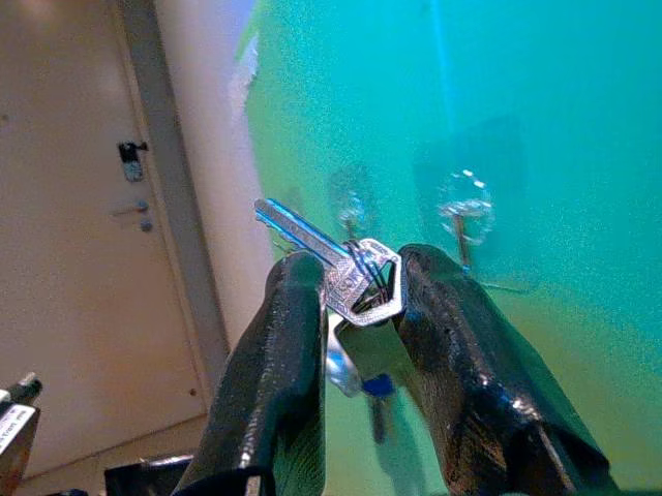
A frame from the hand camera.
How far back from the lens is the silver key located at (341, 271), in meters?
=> 0.101
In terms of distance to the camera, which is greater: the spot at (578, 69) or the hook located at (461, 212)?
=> hook located at (461, 212)
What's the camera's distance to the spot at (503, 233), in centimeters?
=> 12.2
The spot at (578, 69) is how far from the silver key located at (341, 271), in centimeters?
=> 7.0
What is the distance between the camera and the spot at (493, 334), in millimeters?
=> 66
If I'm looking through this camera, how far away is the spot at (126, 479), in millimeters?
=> 195
